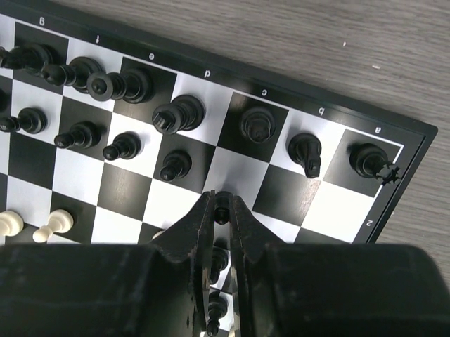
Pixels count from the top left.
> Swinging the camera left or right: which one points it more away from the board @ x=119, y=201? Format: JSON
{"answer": "right"}
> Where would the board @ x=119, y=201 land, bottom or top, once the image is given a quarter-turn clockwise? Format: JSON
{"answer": "top"}
